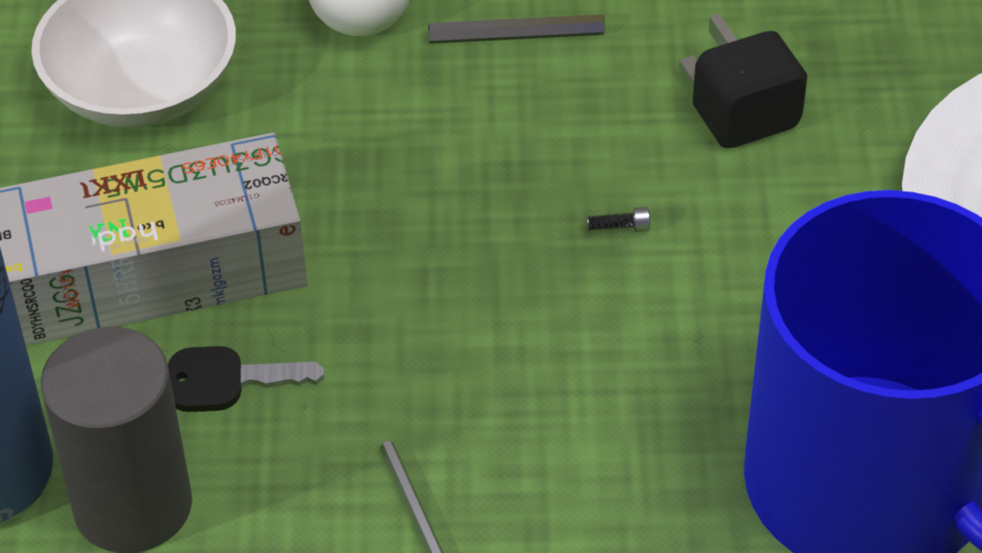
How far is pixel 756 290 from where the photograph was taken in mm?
901

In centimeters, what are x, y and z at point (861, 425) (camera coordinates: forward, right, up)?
(75.8, 11.5, -4.6)

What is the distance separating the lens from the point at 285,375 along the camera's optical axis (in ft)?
2.87

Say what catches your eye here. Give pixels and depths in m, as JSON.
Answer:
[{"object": "key", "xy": [228, 376], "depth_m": 0.874}]

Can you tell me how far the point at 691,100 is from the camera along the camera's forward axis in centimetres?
96.3

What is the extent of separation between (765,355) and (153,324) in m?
0.24

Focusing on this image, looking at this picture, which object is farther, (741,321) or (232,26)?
(232,26)

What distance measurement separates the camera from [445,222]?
0.92 metres

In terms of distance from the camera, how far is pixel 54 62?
0.96 meters

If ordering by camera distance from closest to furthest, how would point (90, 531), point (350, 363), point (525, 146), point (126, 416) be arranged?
point (126, 416) → point (90, 531) → point (350, 363) → point (525, 146)

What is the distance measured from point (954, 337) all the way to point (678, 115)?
6.81 inches

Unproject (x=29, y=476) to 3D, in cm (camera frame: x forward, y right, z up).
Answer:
(82.9, -15.6, -6.8)

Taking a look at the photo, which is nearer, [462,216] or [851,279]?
[851,279]

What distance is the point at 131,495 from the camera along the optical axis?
0.81 meters

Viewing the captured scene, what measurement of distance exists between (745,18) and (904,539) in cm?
27.1

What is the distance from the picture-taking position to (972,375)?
32.88 inches

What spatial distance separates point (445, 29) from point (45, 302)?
0.21m

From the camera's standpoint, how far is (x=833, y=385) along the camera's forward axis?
0.75 metres
